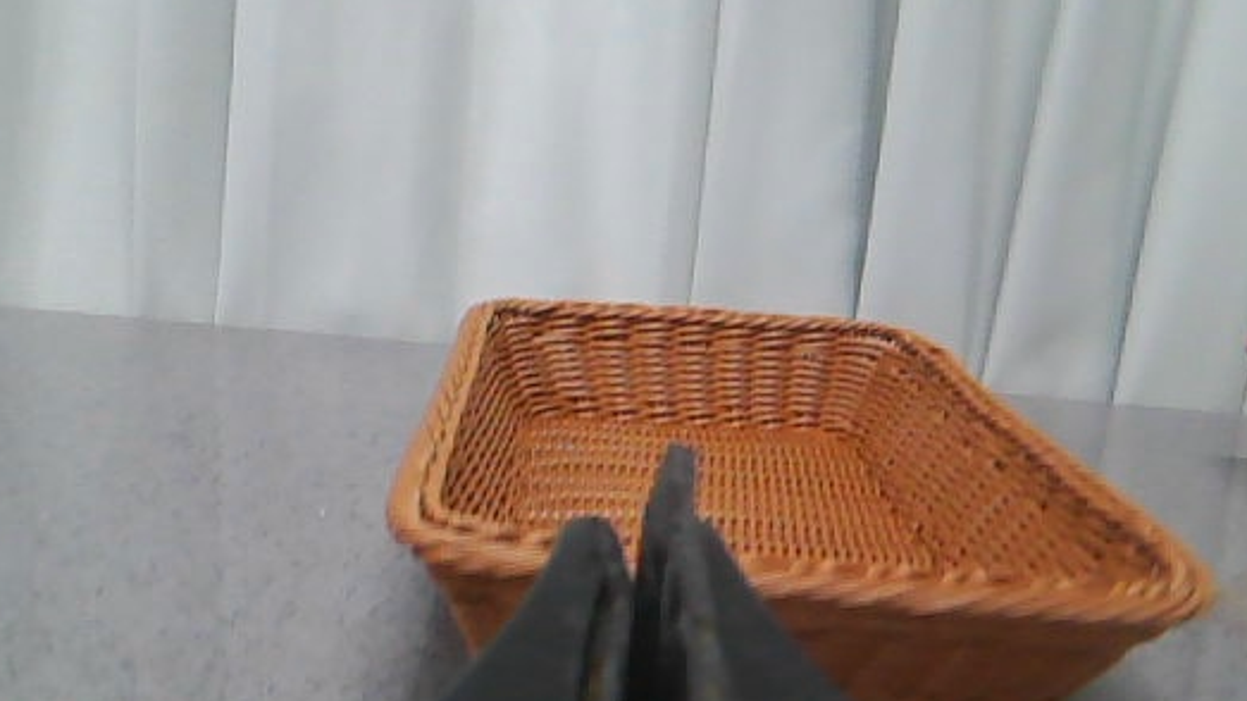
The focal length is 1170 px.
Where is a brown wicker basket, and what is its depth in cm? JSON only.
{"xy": [931, 523], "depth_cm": 49.4}
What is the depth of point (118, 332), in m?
0.77
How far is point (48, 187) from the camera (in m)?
0.77
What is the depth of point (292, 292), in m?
0.80
